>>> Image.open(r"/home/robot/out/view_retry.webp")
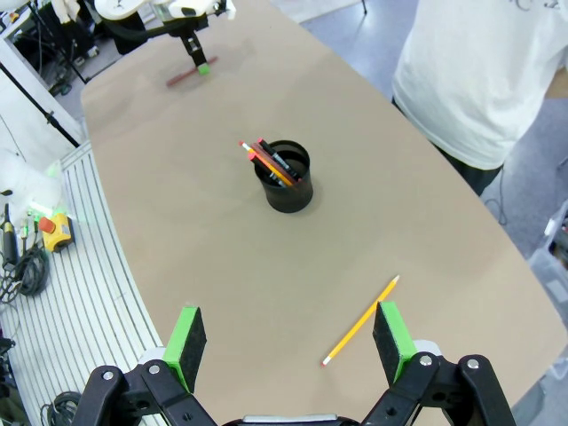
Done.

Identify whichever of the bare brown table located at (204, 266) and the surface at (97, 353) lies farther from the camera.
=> the surface at (97, 353)
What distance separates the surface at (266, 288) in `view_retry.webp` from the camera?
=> 19.9 inches
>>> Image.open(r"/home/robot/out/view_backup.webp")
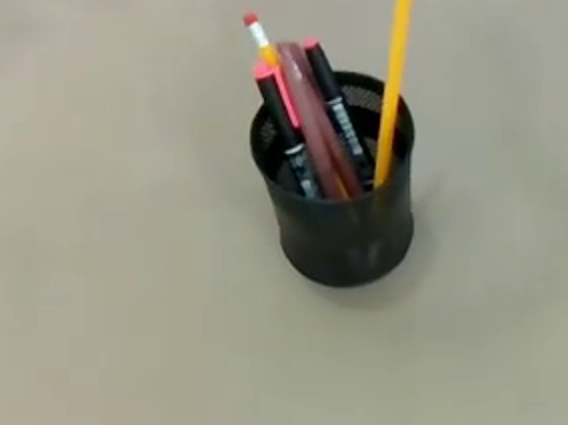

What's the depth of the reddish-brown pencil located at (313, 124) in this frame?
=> 14.9 inches
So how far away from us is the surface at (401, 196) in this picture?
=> 14.7 inches
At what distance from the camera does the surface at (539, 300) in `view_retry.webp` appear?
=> 16.8 inches
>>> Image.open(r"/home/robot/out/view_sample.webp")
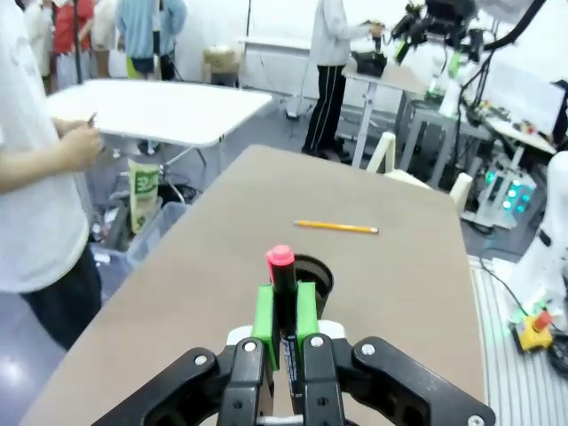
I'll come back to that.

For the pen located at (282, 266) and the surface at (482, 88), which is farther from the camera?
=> the surface at (482, 88)
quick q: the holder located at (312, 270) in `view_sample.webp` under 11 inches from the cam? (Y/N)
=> N
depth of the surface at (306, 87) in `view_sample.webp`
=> 143.7 inches
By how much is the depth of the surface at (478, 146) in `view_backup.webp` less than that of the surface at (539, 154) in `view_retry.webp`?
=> 41.3 inches
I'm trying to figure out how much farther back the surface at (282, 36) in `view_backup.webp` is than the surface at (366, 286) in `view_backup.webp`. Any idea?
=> 4.4 inches
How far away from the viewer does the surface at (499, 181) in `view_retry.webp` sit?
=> 58.6 inches
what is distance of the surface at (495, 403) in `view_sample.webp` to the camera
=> 18.9 inches
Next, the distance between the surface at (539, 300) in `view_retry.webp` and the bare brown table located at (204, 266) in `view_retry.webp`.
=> 23.6 inches
